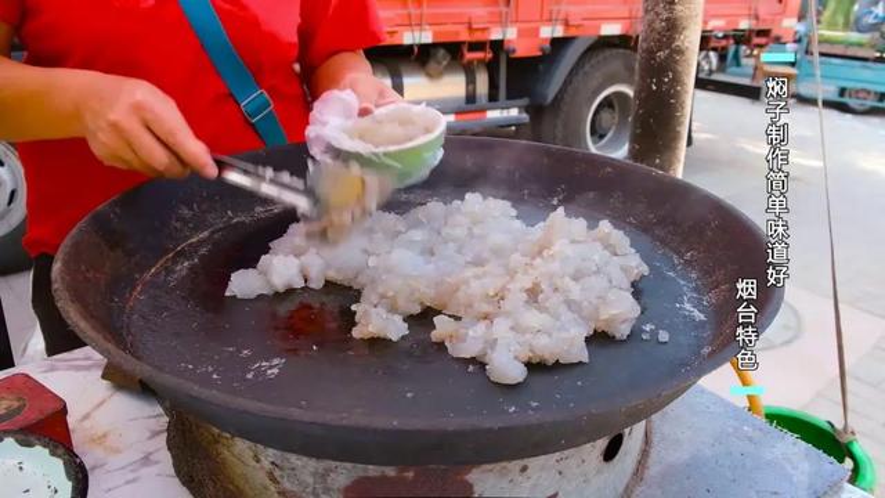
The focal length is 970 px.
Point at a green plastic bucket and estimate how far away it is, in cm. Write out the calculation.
Location: (826, 443)
Edge pixels: (765, 407), (874, 476)
Size in the image = √((874 − 765)² + (476 − 407)²) = 129 px
True size ≈ 16.4 cm
Depth = focal length × true size / size in the image = 970 × 16.4 / 129 = 123.3 cm
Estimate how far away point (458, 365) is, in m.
0.814
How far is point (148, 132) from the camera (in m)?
0.809
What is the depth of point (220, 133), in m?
1.017
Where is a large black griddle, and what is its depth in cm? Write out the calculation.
Location: (408, 381)
Edge pixels: (71, 320), (779, 303)
Size in the image = √((779 − 71)² + (320 − 303)²) = 708 px
True size ≈ 61.5 cm
Depth = focal length × true size / size in the image = 970 × 61.5 / 708 = 84.3 cm
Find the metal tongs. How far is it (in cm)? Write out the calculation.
Location: (268, 184)
Edge pixels: (212, 157), (317, 205)
Size in the image = √((317 − 212)² + (205 − 157)²) = 115 px
True size ≈ 10.2 cm
Depth = focal length × true size / size in the image = 970 × 10.2 / 115 = 86.0 cm
